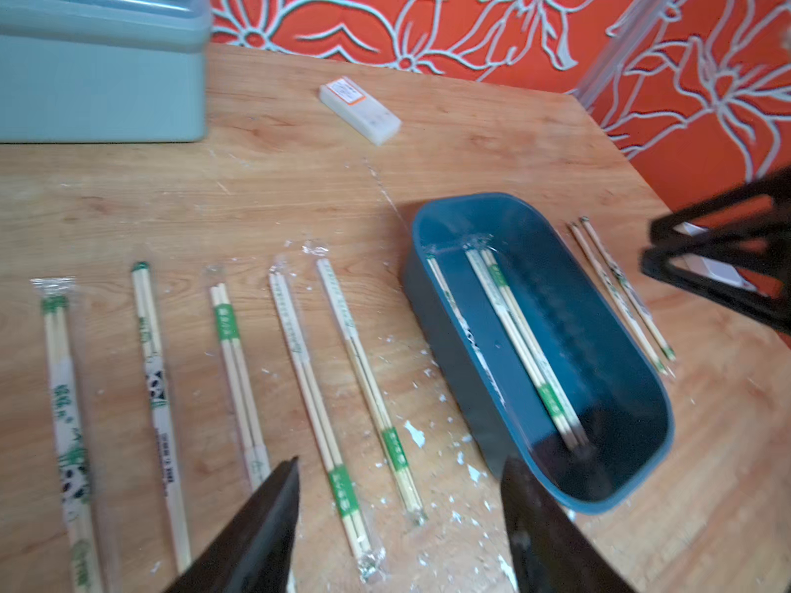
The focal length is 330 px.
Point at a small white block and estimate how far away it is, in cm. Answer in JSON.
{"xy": [343, 95], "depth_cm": 41.4}
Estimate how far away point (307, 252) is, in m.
0.30
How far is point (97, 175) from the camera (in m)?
0.27
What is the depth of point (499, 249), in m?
0.38
